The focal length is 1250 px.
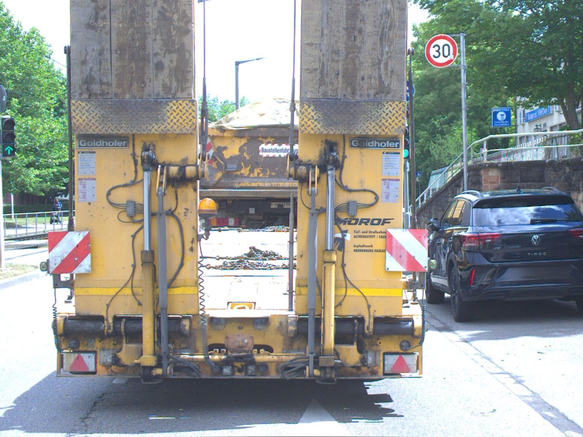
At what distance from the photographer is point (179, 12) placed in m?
8.21

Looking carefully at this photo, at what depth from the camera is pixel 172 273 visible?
326 inches

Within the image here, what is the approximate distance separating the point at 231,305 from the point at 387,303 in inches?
48.3

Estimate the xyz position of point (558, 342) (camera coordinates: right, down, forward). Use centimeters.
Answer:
(273, 127, 1279)

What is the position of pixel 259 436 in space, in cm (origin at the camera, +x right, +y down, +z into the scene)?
(-21, 140, 808)

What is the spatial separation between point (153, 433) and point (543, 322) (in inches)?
305

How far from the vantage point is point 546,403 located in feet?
30.5

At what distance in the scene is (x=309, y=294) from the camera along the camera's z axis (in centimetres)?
851

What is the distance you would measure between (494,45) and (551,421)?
18.7 m

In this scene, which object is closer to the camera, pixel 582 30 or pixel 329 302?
pixel 329 302

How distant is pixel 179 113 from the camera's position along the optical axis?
8.28 meters

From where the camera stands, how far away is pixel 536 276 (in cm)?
1426

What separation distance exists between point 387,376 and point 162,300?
5.35 feet

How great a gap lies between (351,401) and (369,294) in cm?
89

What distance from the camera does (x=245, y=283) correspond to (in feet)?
32.1

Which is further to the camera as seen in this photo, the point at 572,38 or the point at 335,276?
the point at 572,38

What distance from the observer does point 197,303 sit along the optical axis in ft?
27.9

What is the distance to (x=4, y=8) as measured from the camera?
65590 mm

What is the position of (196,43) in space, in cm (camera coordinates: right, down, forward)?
(-62, -115, 822)

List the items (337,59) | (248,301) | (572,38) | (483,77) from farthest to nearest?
1. (483,77)
2. (572,38)
3. (248,301)
4. (337,59)

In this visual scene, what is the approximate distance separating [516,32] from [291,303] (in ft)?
56.4

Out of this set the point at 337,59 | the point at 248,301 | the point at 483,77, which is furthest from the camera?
the point at 483,77

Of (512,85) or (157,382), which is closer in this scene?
(157,382)
